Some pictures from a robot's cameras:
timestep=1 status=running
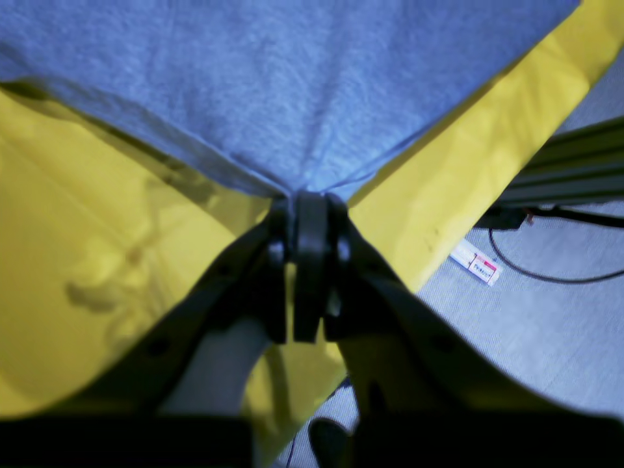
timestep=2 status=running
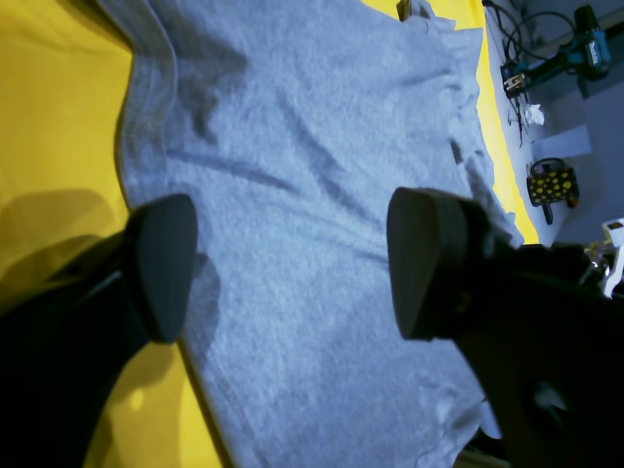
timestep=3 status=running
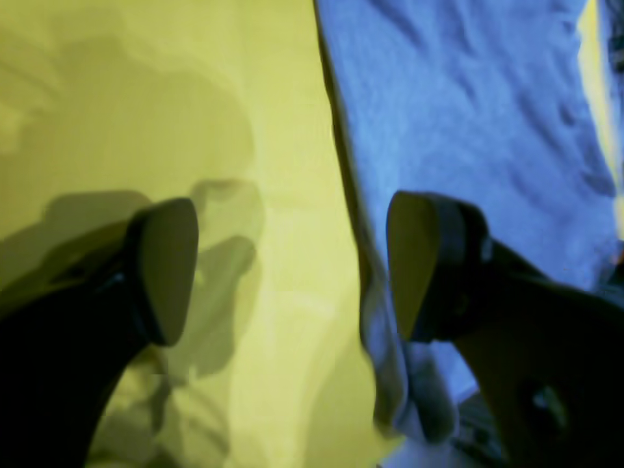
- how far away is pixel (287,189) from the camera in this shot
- 18.0 cm
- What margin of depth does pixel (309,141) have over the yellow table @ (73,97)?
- 6.6 cm
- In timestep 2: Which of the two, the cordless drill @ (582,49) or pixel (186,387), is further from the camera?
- The cordless drill @ (582,49)
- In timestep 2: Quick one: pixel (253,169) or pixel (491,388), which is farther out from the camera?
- Pixel (253,169)
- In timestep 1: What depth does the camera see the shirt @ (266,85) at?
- 23.7 cm
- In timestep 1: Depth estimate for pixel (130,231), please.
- 24.5 cm
